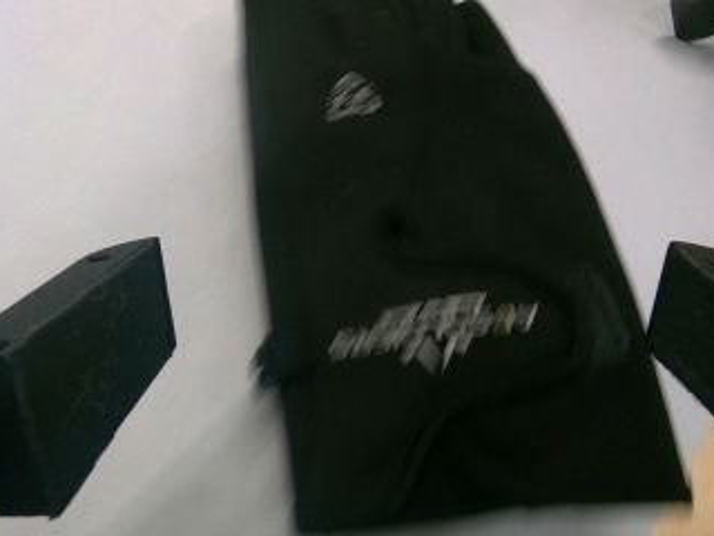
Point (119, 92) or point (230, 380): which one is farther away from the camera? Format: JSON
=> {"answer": "point (119, 92)"}
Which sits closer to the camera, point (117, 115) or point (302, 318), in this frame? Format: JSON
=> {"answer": "point (302, 318)"}
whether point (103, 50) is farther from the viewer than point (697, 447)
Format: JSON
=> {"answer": true}
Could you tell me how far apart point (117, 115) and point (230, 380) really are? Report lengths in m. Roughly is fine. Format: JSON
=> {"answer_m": 0.11}
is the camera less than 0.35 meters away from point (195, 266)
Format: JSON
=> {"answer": true}
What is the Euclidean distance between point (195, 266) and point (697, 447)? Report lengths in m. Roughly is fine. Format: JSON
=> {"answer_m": 0.17}
